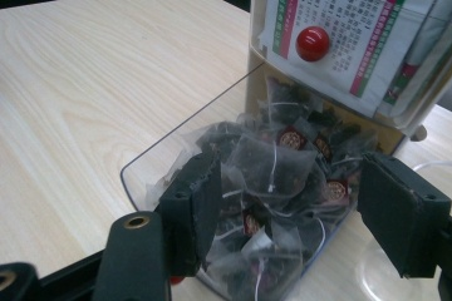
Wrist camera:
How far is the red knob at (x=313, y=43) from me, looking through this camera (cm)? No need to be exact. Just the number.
13
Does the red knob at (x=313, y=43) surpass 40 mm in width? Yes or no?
no
